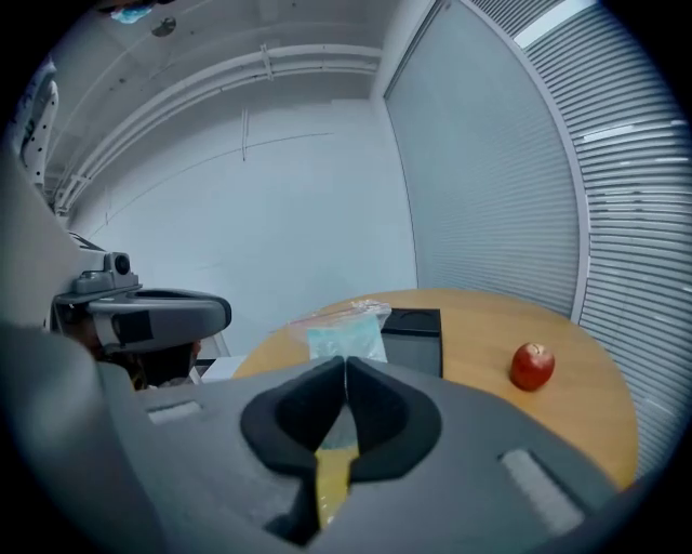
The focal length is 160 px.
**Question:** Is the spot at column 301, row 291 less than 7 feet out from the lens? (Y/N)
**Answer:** Y.

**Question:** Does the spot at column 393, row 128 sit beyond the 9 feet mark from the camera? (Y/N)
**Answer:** N.

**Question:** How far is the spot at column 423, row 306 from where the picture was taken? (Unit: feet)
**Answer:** 2.1 feet.

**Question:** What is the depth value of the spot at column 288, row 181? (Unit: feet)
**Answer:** 4.5 feet.

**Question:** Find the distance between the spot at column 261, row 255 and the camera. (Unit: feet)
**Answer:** 4.8 feet.

